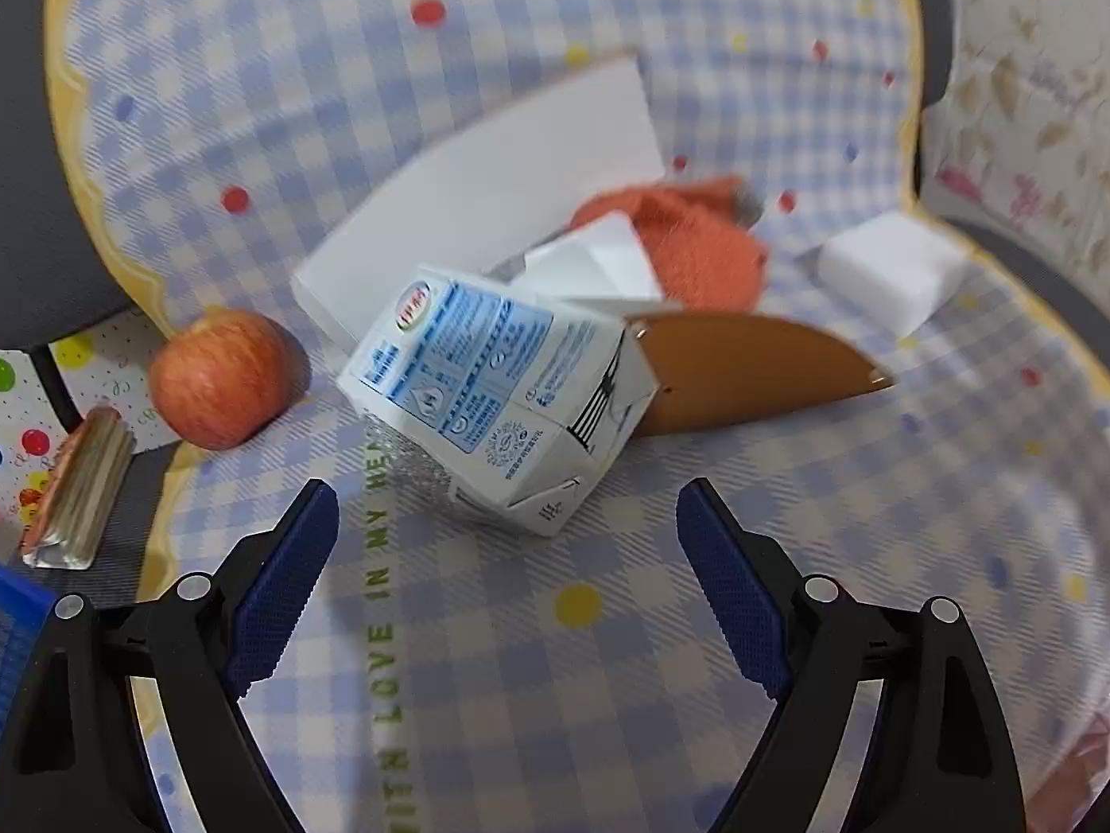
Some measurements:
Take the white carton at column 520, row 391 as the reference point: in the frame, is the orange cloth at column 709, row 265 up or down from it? Up
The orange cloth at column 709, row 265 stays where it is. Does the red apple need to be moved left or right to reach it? Right
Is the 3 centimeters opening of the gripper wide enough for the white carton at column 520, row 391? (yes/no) No
